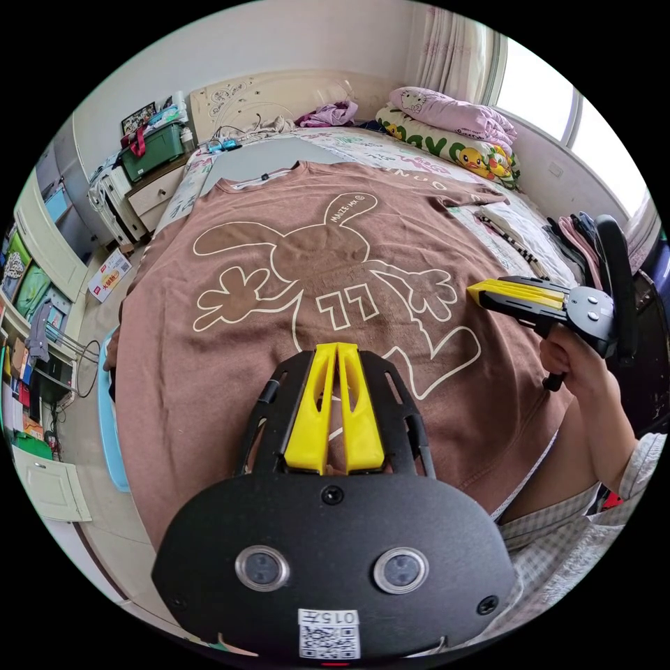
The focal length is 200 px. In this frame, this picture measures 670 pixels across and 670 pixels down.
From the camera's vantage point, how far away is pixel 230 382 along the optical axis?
6.18 inches

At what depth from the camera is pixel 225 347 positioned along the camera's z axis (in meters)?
0.171

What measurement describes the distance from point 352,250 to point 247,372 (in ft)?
0.608

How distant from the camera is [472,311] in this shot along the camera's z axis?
197 mm

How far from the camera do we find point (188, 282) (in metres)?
0.208

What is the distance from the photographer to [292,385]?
8.9cm

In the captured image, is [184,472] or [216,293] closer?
[184,472]

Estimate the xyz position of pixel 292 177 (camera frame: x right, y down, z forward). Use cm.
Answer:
(-9.8, -35.7, 33.4)

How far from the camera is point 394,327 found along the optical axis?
184 mm

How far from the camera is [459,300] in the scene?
204 millimetres

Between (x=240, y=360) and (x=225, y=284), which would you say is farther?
(x=225, y=284)

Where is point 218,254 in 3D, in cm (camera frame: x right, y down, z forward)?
(-16.7, -12.1, 22.9)

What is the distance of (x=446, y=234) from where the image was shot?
0.265m

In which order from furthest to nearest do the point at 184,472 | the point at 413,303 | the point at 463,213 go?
the point at 463,213, the point at 413,303, the point at 184,472

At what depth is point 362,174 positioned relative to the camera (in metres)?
0.354

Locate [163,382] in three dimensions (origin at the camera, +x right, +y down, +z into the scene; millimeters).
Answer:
(-180, 44, 153)

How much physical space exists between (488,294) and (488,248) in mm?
191

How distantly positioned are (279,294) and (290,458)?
0.171 metres

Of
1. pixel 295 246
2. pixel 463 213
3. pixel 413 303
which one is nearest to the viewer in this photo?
pixel 413 303

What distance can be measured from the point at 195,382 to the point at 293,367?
0.418ft

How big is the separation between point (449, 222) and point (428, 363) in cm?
29.8

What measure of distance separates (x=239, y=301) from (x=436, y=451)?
0.237 meters

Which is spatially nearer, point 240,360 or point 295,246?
point 240,360
